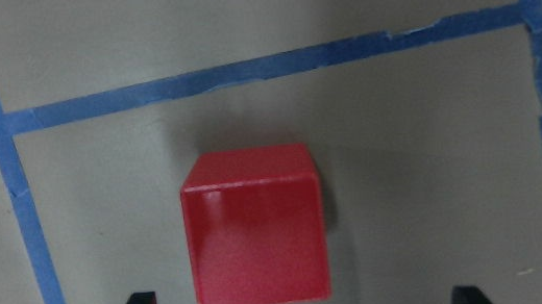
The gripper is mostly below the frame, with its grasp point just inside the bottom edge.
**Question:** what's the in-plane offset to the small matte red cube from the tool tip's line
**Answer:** Left: 2 cm; up: 3 cm

